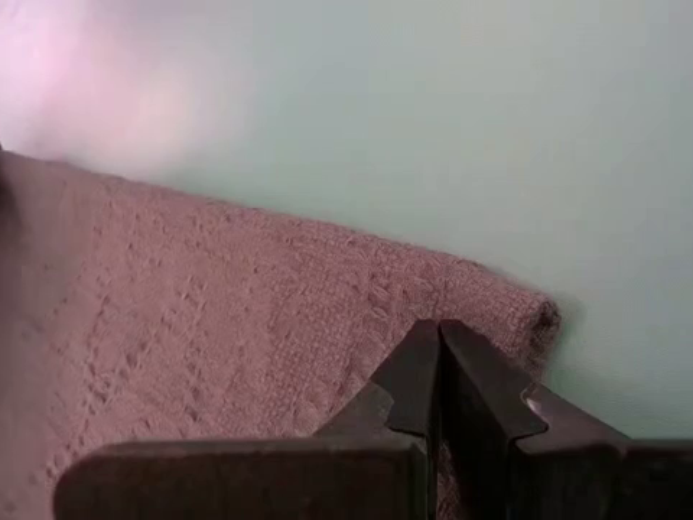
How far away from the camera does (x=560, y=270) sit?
0.09 m

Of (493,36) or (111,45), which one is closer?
(493,36)

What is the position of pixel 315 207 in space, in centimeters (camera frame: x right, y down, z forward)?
(-0.9, -1.6, 14.1)

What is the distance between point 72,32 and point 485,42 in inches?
9.95

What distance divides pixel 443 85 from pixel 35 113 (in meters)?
0.26

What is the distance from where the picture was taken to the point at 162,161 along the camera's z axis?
19.5 cm

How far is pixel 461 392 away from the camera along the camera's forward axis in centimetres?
8.1

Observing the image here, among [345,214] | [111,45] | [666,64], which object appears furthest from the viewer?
[111,45]

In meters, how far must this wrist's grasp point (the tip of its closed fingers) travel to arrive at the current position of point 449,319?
0.008

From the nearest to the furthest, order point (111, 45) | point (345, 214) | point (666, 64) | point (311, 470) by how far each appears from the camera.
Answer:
point (311, 470)
point (666, 64)
point (345, 214)
point (111, 45)

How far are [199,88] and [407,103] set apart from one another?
9.9 cm

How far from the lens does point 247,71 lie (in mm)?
171

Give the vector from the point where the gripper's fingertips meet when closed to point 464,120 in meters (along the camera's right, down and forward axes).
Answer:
(0.008, -0.054, 0.006)

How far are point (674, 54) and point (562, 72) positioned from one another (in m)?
0.02

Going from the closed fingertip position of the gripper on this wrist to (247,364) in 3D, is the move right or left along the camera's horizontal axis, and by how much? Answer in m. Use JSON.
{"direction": "left", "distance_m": 0.051}

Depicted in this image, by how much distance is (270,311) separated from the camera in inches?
5.74

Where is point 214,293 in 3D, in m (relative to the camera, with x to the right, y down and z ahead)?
(-0.044, 0.012, 0.163)

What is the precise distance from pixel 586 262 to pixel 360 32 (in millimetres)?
96

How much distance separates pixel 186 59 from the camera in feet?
0.65

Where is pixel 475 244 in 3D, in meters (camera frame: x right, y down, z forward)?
(0.030, -0.004, 0.107)

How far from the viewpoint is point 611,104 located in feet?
0.30

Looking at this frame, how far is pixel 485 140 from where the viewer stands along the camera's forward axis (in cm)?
10.9

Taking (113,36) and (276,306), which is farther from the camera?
(113,36)

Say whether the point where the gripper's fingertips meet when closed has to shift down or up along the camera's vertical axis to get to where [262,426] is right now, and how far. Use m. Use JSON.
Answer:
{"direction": "down", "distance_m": 0.028}

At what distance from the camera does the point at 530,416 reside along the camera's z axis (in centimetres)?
6.1

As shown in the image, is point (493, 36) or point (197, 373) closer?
point (493, 36)

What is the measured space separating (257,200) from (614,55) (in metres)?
0.11
